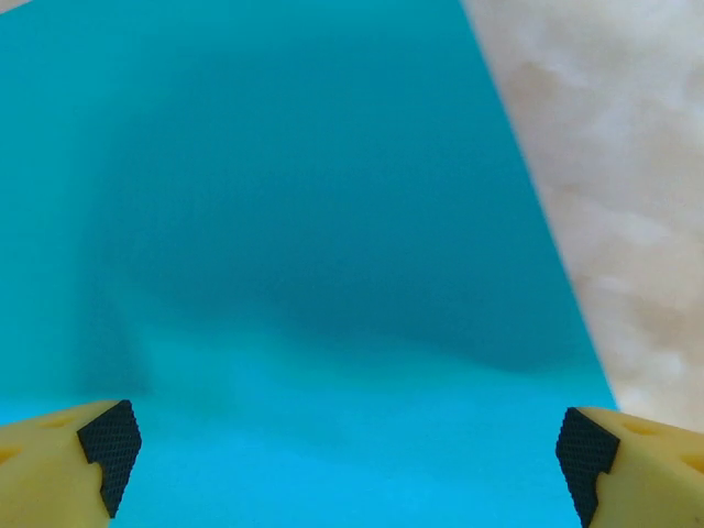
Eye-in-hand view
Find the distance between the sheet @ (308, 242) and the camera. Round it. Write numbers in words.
Ten centimetres.
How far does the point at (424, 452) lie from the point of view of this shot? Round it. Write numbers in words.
Eleven centimetres.
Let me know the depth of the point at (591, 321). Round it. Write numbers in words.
Eleven centimetres.
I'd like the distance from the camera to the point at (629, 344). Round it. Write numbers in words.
Eleven centimetres.
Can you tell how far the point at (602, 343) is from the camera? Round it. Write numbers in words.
Eleven centimetres.
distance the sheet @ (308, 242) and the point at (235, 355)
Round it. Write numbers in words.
Three centimetres.
